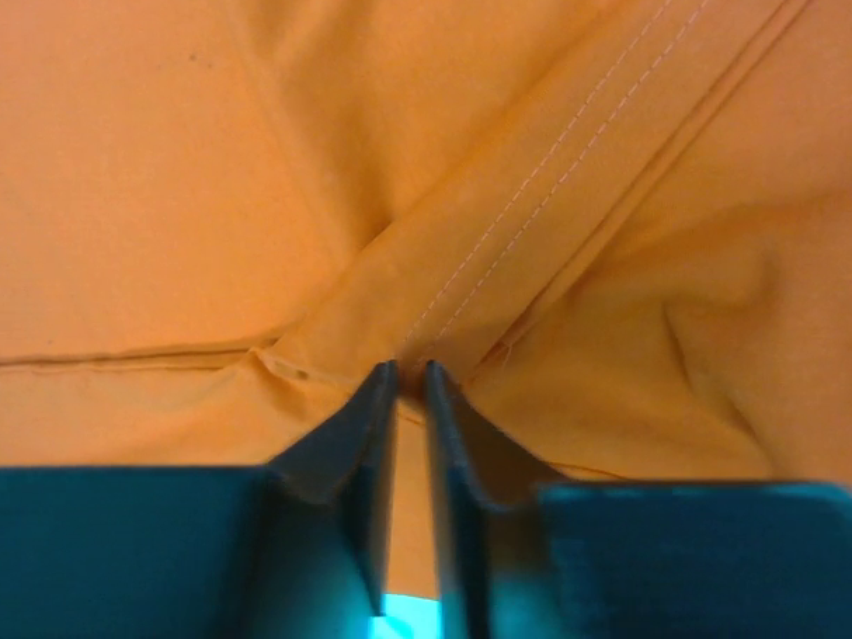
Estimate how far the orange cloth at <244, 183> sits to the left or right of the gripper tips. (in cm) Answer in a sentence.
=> The side-to-side move that centers the gripper on the orange cloth at <244, 183> is 5.4 centimeters left.
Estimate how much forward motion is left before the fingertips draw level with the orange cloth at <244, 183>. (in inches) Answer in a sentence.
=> The along-axis distance from the fingertips to the orange cloth at <244, 183> works out to 2.6 inches.
